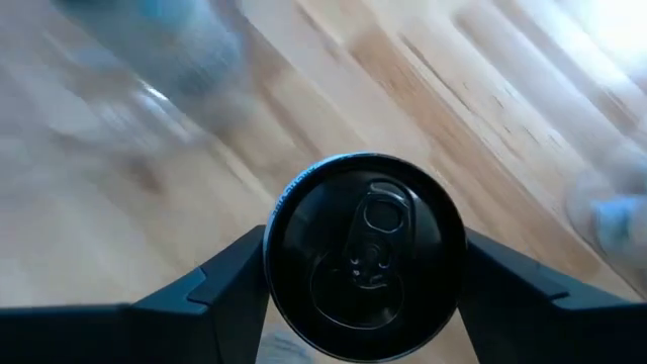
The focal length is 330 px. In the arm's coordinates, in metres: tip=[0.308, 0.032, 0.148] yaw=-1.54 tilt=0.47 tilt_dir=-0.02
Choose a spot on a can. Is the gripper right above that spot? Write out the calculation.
Can: at (364, 256)
Going straight down, the gripper lands at: (361, 237)
Offset right in the image ≈ -0.002 m
Offset up in the image ≈ -0.003 m
Image right, in the arm's axes = (cos(yaw), sin(yaw)) = (cos(-1.54), sin(-1.54)) = (0.031, -1.000)
Image up, in the arm's axes = (-sin(yaw), cos(yaw)) = (1.000, 0.031)
Move = offset right * image right + offset up * image up = -0.002 * (0.031, -1.000) + (-0.003) * (1.000, 0.031) = (-0.003, 0.002) m
New position = tip + move = (0.308, 0.032) + (-0.003, 0.002) = (0.305, 0.034) m
Distance to move = sqrt((-0.003)^2 + 0.002^2) = 0.004 m
Lined up (within 0.02 m)? 0.004 < 0.02, so yes
